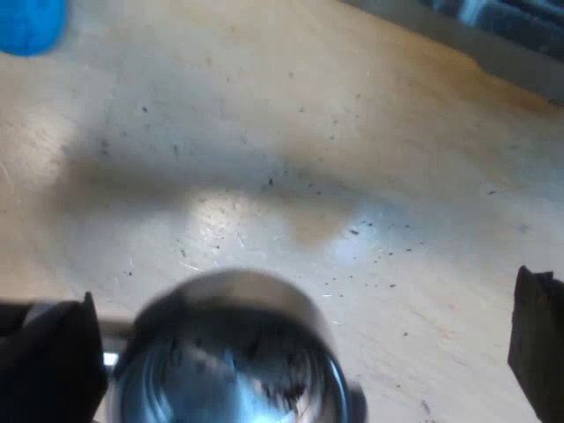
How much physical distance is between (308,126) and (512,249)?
0.121 metres

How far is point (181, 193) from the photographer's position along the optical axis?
0.956 feet

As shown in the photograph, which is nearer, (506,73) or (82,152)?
(506,73)

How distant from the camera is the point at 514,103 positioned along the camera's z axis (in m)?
0.260

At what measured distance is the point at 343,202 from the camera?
0.281m

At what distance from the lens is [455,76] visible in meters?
0.261

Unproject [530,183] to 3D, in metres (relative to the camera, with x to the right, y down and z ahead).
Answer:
(0.118, -0.018, 0.267)

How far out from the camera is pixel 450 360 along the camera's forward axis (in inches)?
11.44

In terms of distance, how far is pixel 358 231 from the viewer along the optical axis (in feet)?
0.929

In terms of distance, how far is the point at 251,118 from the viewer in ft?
0.912

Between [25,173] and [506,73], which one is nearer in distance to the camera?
[506,73]

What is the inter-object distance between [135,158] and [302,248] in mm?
102

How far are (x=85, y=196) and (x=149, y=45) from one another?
0.089 m

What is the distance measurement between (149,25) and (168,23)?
0.010 m

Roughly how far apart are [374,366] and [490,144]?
13.2 centimetres

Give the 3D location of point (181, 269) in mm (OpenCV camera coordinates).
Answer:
(-61, 27, 300)

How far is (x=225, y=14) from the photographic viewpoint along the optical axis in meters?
0.268

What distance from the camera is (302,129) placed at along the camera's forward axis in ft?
0.905

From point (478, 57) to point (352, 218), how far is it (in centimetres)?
9.7

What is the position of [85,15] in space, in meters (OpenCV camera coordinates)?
(-0.105, -0.105, 0.278)

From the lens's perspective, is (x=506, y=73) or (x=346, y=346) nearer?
(x=506, y=73)
